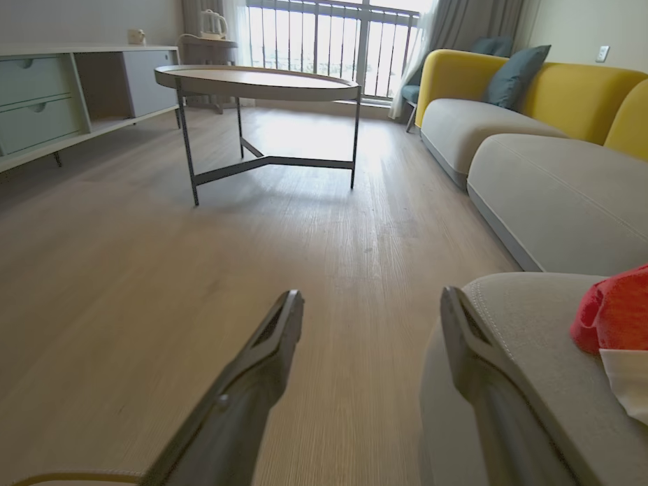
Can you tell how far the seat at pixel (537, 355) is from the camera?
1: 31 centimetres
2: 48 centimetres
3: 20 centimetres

1

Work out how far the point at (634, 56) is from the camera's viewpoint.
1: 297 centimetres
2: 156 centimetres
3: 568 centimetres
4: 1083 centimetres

2

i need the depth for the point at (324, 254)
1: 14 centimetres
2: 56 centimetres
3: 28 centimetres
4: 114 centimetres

4

